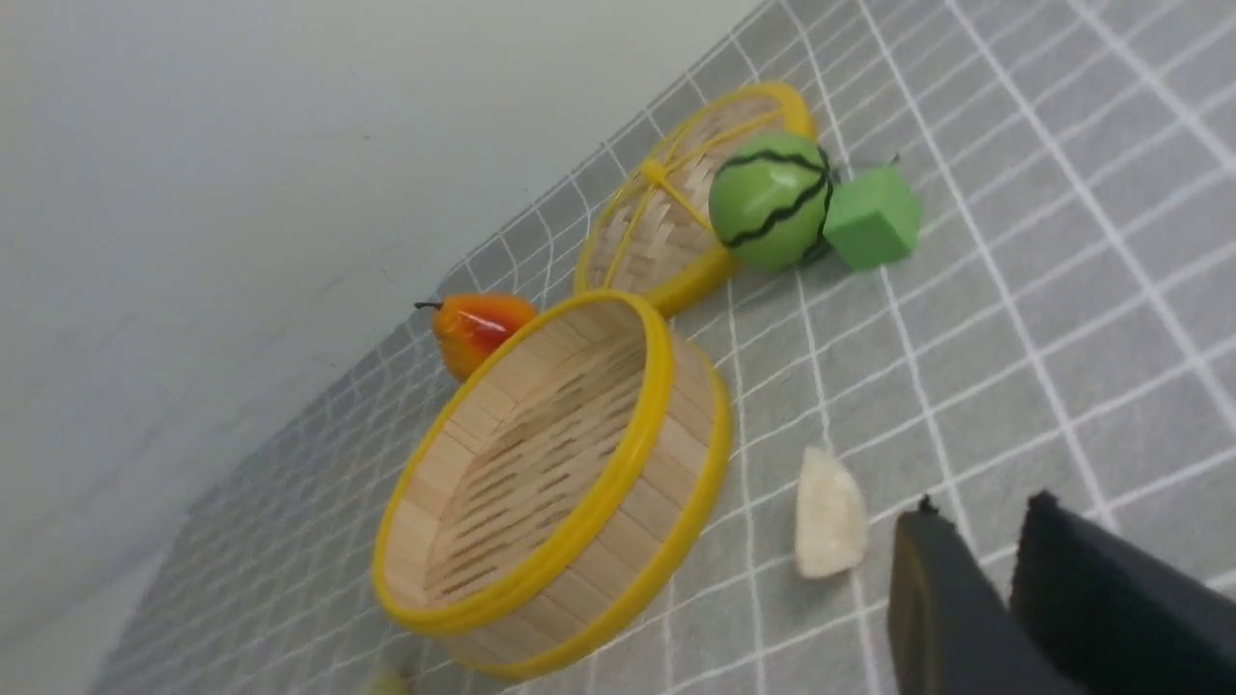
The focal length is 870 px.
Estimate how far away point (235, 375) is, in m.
0.99
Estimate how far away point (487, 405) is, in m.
0.59
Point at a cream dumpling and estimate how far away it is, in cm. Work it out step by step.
Pixel: (828, 516)
Endpoints: (795, 511), (867, 514)
Apparent span = sqrt((867 - 795)^2 + (514 - 511)^2) = 72 px
Physical span: about 3.2 cm
Depth = focal length * physical span / apparent span = 870 * 3.2 / 72 = 38.7 cm
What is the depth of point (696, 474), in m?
0.45
